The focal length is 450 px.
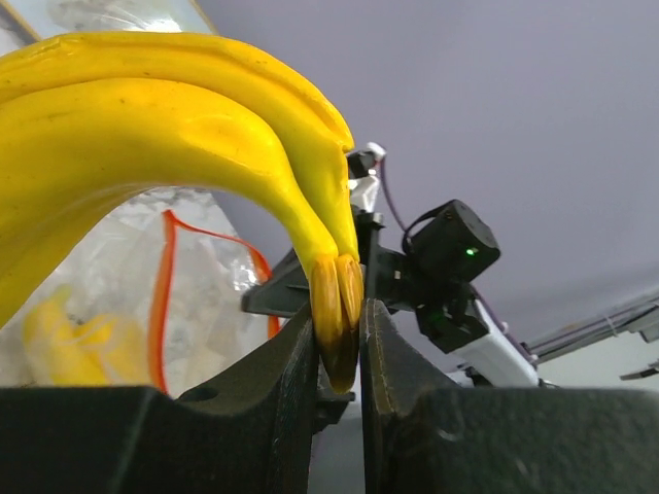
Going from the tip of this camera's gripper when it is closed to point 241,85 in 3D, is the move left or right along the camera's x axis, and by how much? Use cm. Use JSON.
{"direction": "left", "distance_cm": 2.8}

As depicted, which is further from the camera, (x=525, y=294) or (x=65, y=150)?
(x=525, y=294)

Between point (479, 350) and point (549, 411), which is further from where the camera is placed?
point (479, 350)

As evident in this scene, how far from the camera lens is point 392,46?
28.24 inches

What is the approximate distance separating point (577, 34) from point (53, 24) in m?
0.725

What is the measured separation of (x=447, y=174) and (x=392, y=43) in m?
0.233

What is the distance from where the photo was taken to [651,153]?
68.2 cm

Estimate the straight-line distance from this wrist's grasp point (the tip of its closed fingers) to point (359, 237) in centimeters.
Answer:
24.4

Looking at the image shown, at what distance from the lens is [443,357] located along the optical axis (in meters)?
0.903

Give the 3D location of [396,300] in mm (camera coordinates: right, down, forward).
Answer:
(65, 51, 424)

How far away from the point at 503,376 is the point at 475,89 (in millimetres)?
449

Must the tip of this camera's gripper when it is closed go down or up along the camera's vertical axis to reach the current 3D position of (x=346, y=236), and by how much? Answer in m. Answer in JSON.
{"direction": "up", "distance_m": 0.024}

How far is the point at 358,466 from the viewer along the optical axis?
2.683 ft

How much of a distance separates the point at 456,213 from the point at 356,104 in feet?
1.408

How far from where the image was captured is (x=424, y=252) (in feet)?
1.369

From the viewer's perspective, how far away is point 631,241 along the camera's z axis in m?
0.738

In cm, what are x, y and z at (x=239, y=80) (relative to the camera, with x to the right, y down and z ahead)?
(-2.5, -4.6, 12.5)

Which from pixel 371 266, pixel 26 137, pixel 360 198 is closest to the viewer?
pixel 26 137

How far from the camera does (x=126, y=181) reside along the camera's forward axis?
0.122m

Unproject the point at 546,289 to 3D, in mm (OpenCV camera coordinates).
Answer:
(405, 80, 802)

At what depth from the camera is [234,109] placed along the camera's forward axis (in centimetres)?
12.0

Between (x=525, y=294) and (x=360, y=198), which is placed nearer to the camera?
(x=360, y=198)

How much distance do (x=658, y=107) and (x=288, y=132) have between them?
2.517 ft

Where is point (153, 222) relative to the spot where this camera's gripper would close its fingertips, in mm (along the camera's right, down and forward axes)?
(-245, -54, 485)

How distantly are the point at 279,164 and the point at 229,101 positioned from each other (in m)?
0.021

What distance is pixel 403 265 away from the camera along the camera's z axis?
42.5 cm

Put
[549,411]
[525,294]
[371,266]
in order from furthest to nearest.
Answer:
[525,294], [371,266], [549,411]
